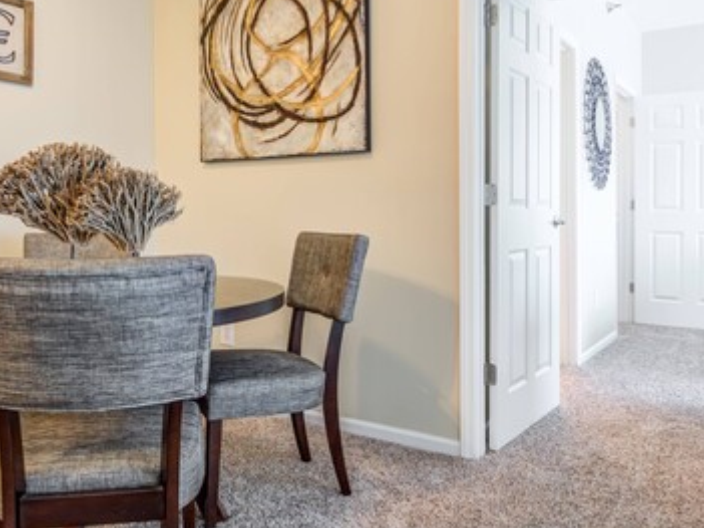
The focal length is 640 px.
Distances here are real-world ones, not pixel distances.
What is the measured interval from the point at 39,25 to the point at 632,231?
192 inches

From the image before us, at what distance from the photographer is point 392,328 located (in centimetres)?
276

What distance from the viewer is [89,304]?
3.66 ft

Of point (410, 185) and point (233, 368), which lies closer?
point (233, 368)

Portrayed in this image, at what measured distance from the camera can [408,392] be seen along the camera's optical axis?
2.73 m

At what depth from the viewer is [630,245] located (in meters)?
5.72

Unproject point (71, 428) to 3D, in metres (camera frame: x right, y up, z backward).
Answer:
(-0.64, -0.37, -1.43)

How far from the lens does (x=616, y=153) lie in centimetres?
548

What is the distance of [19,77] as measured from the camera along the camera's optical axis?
2661 mm

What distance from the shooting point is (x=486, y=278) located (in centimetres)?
265

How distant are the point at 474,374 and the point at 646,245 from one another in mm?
3663

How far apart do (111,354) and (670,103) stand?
5.52 meters

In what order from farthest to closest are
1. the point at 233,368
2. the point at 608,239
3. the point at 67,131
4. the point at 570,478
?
the point at 608,239 > the point at 67,131 > the point at 570,478 > the point at 233,368

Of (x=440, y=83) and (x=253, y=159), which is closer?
(x=440, y=83)

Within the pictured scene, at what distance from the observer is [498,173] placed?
103 inches

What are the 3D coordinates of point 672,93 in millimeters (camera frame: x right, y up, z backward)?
(2627, 1429, -5537)

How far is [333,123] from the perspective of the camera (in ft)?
9.09

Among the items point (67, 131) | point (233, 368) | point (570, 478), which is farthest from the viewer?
point (67, 131)

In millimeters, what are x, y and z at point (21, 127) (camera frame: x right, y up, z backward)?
(-1488, 611, -2696)

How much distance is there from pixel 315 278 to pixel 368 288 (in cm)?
51

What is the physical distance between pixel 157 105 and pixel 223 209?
0.73 meters

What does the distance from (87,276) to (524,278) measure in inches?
85.0
